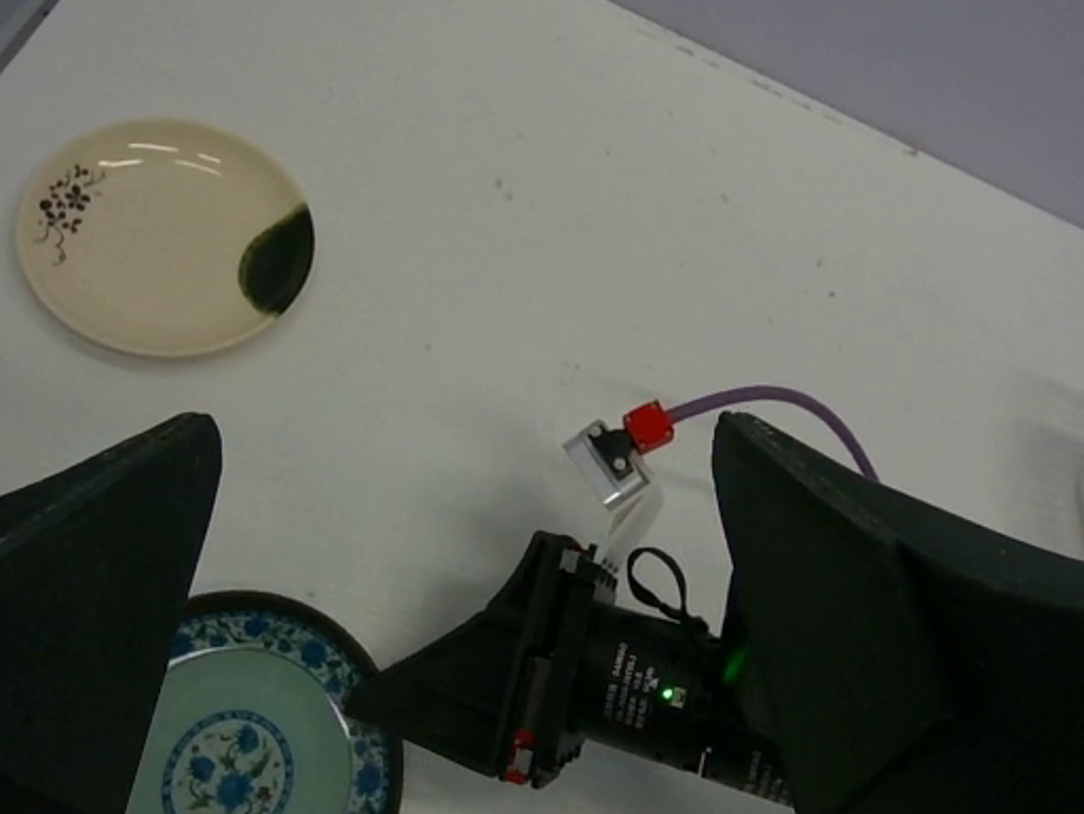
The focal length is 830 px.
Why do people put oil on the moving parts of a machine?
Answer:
Oil reduces friction, so the parts move smoothly and wear out more slowly.
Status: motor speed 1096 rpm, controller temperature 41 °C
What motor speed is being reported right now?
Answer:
1096 rpm
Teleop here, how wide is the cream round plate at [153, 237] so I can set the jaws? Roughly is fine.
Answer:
Just about 15 cm.
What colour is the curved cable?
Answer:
The cable is purple.
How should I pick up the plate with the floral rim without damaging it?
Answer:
Grip the rim gently and keep it level.
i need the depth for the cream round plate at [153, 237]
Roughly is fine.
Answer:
44 cm or so.
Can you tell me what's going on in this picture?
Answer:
Two decorated plates lie on a white surface, with a black gripper reaching over one of them and dark gripper fingers in the foreground.
